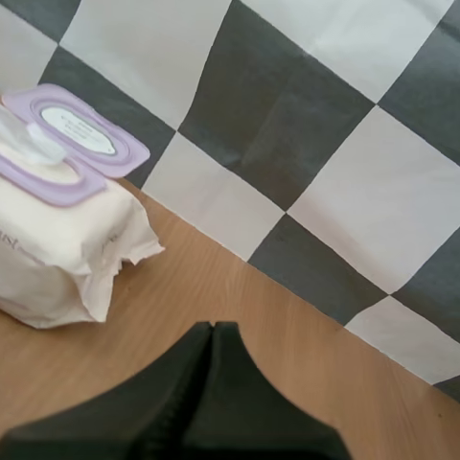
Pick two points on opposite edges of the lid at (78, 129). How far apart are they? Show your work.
Actual size ≈ 10.5 cm
Opposite edges: (24, 91), (133, 168)
Size in pixels = √((133 − 24)² + (168 − 91)²) = 133 px
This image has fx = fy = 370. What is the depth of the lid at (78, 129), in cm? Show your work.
Depth = focal length × actual size / size in pixels = 370 × 10.5 / 133 = 29.2 cm
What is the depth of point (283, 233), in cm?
44.4
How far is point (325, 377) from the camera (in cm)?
38.4
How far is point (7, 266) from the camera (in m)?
0.215
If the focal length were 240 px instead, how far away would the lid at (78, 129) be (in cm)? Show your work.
Depth = focal length × actual size / size in pixels = 240 × 10.5 / 133 = 18.9 cm
